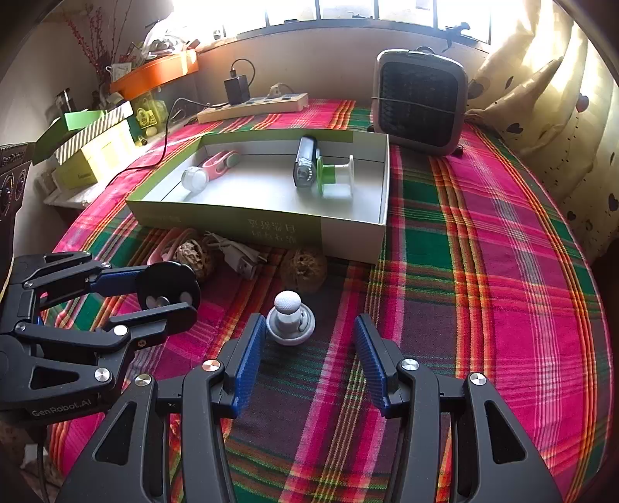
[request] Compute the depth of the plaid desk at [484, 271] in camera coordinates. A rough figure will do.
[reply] Roughly 142 mm.
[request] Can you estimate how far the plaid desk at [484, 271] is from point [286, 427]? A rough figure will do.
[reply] roughly 166 mm
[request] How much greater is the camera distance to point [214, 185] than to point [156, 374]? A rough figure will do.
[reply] Point [214, 185] is 122 mm farther back.
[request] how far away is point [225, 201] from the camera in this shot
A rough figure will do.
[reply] About 215 mm.
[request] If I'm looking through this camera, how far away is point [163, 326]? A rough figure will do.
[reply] Roughly 102 mm from the viewpoint.
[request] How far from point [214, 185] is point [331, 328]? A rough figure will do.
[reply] About 198 mm, straight-line.
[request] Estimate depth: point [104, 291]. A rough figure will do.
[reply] It's about 110 mm away.
